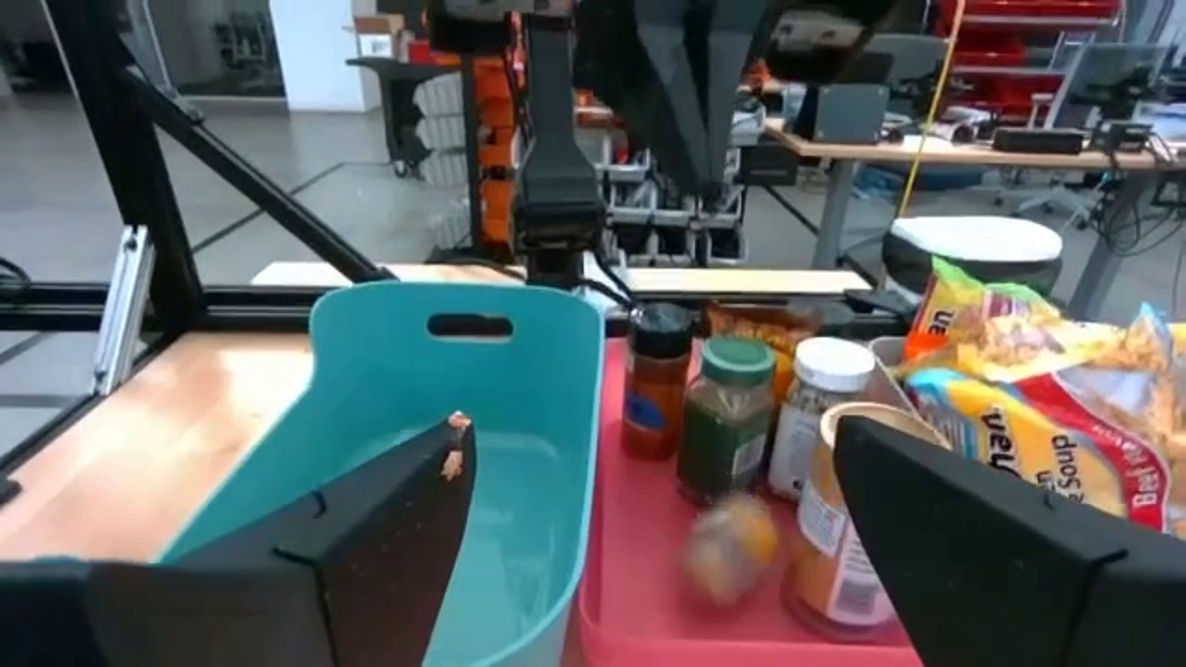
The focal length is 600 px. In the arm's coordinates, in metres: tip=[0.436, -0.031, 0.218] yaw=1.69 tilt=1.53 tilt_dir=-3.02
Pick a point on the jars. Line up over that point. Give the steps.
Jars: at (729, 425)
Spot straight below the gripper: below the image
Gap right in the image ≈ 0.072 m
Gap up in the image ≈ 0.219 m
Image right, in the arm's axes = (cos(yaw), sin(yaw)) = (cos(1.69), sin(1.69)) = (-0.119, 0.993)
Image up, in the arm's axes = (-sin(yaw), cos(yaw)) = (-0.993, -0.119)
Move = gap right * image right + gap up * image up = 0.072 * (-0.119, 0.993) + 0.219 * (-0.993, -0.119) = (-0.226, 0.045) m
New position = tip + move = (0.436, -0.031) + (-0.226, 0.045) = (0.210, 0.014) m
Length of the move = sqrt((-0.226)^2 + 0.045^2) = 0.230 m
Lined up already (within 0.02 m)? 0.230 >= 0.02, so no
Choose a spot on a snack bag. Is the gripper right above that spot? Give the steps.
Snack bag: at (1038, 417)
Spot straight below the gripper: below the image
Gap right in the image ≈ 0.188 m
Gap up in the image ≈ 0.137 m
Image right, in the arm's axes = (cos(yaw), sin(yaw)) = (cos(1.69), sin(1.69)) = (-0.119, 0.993)
Image up, in the arm's axes = (-sin(yaw), cos(yaw)) = (-0.993, -0.119)
Move = gap right * image right + gap up * image up = 0.188 * (-0.119, 0.993) + 0.137 * (-0.993, -0.119) = (-0.158, 0.170) m
New position = tip + move = (0.436, -0.031) + (-0.158, 0.170) = (0.278, 0.139) m
Length of the move = sqrt((-0.158)^2 + 0.170^2) = 0.232 m
Lined up (within 0.02 m)? 0.232 >= 0.02, so no
